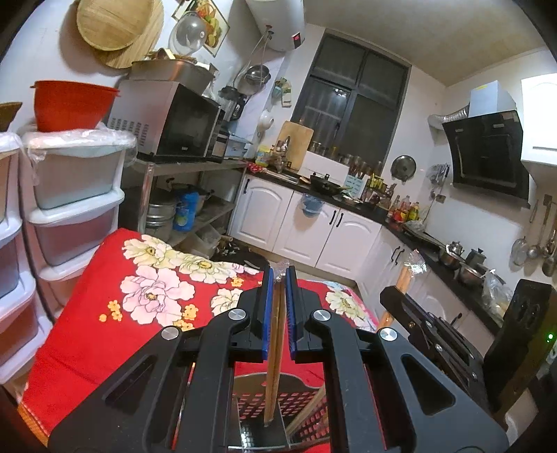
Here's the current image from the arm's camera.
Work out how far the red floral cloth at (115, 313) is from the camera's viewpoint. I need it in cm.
29.4 cm.
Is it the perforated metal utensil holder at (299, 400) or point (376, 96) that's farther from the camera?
It's point (376, 96).
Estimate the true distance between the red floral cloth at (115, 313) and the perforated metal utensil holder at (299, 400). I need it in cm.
Close to 35.4 cm.
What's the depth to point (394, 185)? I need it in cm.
It's 207.6 cm away.
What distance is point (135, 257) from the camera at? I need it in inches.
It's about 17.2 in away.
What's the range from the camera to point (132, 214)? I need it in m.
The camera is 0.650 m from point (132, 214).
